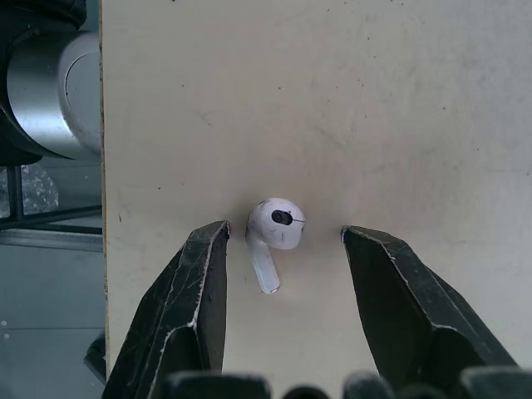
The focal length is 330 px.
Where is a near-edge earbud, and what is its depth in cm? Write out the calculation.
Pixel: (278, 225)
Edge pixels: (255, 270), (287, 200)
Size in the image = sqrt((287 - 255)^2 + (270 - 200)^2) = 77 px
Actual size ≈ 2.4 cm
Distance = focal length * actual size / size in the image = 330 * 2.4 / 77 = 10.3 cm
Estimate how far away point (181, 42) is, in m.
0.090
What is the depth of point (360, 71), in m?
0.090
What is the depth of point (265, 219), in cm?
9.6
